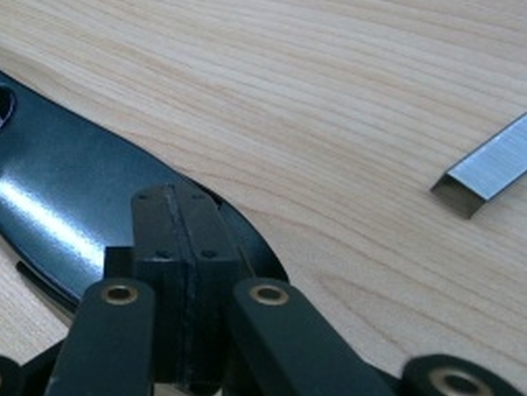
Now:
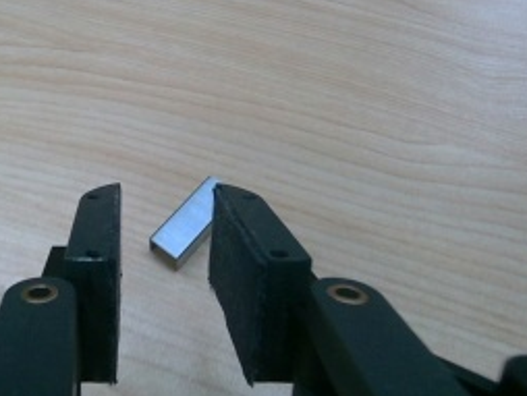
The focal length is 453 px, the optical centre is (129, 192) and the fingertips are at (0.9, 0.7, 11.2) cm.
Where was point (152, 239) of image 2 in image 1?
[448, 173]
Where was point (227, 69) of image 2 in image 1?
[524, 0]
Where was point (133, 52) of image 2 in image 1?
out of view
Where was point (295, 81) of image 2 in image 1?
out of view
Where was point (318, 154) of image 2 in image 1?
out of view
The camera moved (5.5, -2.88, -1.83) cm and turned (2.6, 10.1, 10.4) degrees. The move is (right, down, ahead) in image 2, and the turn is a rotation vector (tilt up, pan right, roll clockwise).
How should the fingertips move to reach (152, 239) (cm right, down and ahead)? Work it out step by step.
Match in image 1: (448, 173)
Lens distortion: small
Corrected for the turn = (448, 173) rotated by (-2.6, -10.1, -10.4) degrees = (335, 150)
Shift in x = 335 − 152 = 183 px
Pixels from centre = 335 − 129 = 206 px
Depth = (focal length × move right − pixels from centre × move ahead) / shift = (453 × 5.5 − 206 × (-1.83)) / 183 = (2491.5 − (-376.98)) / 183 = 2868.48 / 183 = 15.7 cm
Right of the camera = (x − centre x) × depth / focal length = (152 − 129) × 15.7 / 453 = 0.8 cm
Down from the camera = (y − centre y) × depth / focal length = (239 − 192) × 15.7 / 453 = 1.6 cm
From the fingertips = (right, down, depth) − fingertips = (0.8, 1.6, 15.7) − (0.9, 0.7, 11.2) = (-0.1, 0.9, 4.5) cm
If I closed now, would that point be between the fingertips? no
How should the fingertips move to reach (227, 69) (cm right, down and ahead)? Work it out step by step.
Match in image 1: (524, 0)
Lens distortion: small
Corrected for the turn = (524, 0) rotated by (-2.6, -10.1, -10.4) degrees = (364, -8)
Shift in x = 364 − 227 = 137 px
Pixels from centre = 364 − 129 = 235 px
Depth = (focal length × move right − pixels from centre × move ahead) / shift = (453 × 5.5 − 235 × (-1.83)) / 137 = (2491.5 − (-430.05)) / 137 = 2921.55 / 137 = 21.3 cm
Right of the camera = (x − centre x) × depth / focal length = (227 − 129) × 21.3 / 453 = 4.6 cm
Down from the camera = (y − centre y) × depth / focal length = (69 − 192) × 21.3 / 453 = -5.8 cm
From the fingertips = (right, down, depth) − fingertips = (4.6, -5.8, 21.3) − (0.9, 0.7, 11.2) = (3.7, -6.5, 10.1) cm
If I closed now, would that point be between the fingertips? no
